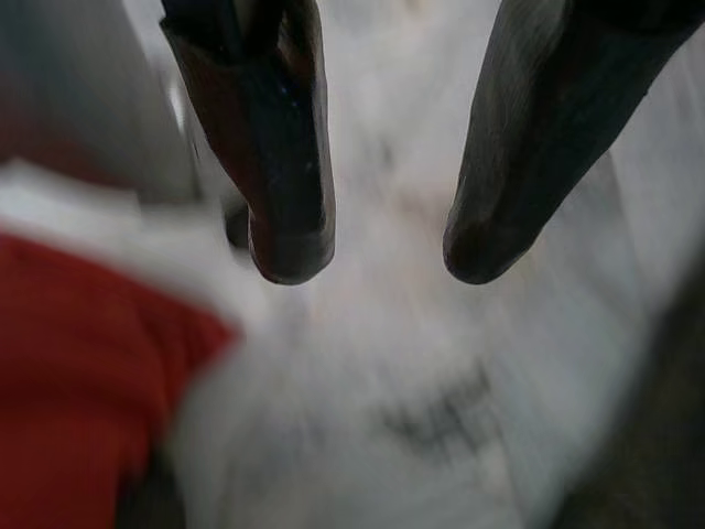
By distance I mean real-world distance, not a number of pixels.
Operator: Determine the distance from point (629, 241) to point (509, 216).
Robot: Approximately 79.1 centimeters.
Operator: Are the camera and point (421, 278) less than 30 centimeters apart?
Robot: No
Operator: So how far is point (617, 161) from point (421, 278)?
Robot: 39.8 centimeters
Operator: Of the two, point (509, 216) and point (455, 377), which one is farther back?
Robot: Probably point (455, 377).
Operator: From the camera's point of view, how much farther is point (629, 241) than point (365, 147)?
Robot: That's about 10.4 centimeters.
